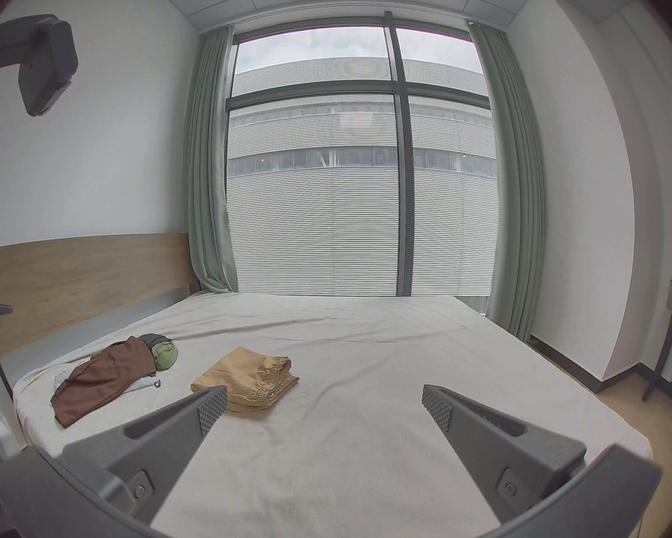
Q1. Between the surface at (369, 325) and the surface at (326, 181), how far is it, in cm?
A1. around 107.8 cm

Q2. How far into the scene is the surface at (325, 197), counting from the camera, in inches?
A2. around 59.4 in

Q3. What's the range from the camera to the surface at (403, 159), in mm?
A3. around 1359 mm

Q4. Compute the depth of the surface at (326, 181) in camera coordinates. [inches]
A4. around 58.8 in

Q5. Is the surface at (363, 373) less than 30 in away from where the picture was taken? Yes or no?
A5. yes

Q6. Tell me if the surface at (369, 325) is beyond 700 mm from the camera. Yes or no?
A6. yes

